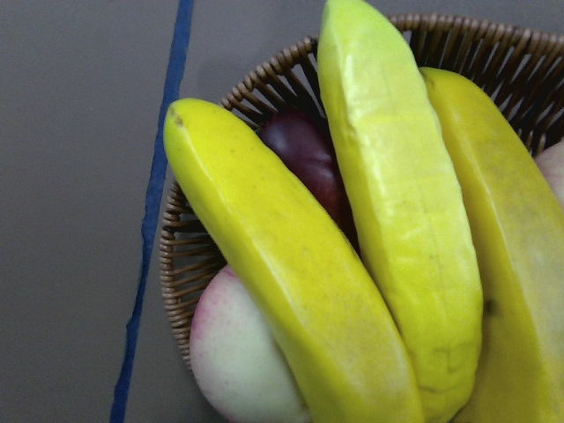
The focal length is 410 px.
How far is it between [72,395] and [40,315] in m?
0.059

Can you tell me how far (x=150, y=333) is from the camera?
0.856 feet

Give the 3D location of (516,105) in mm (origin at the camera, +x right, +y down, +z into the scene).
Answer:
(112, -50, 194)

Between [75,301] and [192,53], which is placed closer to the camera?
[192,53]

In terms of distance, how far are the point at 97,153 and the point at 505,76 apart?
223 millimetres

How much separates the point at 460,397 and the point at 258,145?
0.120 m

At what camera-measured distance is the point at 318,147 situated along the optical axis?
0.171m

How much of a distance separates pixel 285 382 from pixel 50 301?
192mm

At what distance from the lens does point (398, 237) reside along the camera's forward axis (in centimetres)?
13.4

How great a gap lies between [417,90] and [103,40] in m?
0.186

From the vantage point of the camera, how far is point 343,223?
0.544 ft

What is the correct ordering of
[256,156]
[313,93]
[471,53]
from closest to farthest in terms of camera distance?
1. [256,156]
2. [471,53]
3. [313,93]

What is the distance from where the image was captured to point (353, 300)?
13.4 centimetres

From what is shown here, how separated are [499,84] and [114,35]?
0.678 ft

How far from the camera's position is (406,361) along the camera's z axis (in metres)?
0.136

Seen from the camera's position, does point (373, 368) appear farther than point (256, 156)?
No

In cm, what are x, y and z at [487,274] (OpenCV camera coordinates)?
(7.1, 2.2, 14.0)

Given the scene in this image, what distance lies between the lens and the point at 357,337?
5.15 inches

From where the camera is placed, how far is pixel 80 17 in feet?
0.773

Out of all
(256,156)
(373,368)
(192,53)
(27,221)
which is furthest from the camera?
(27,221)

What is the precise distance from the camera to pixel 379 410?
129mm

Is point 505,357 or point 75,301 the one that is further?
point 75,301

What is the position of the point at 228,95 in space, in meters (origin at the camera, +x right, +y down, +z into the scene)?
(-0.025, -0.052, 0.185)
